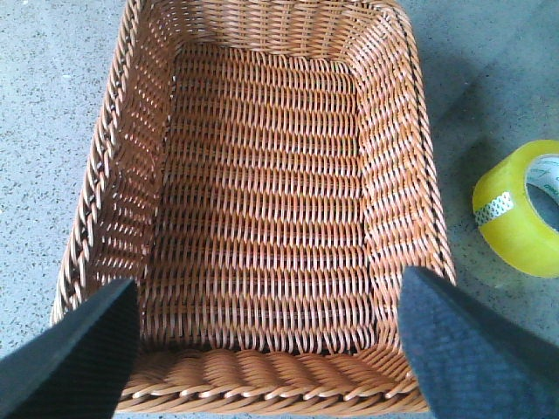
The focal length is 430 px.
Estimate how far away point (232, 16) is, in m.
0.39
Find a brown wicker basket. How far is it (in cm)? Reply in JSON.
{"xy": [260, 189], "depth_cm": 35.0}
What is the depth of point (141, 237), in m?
0.31
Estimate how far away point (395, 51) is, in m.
0.38
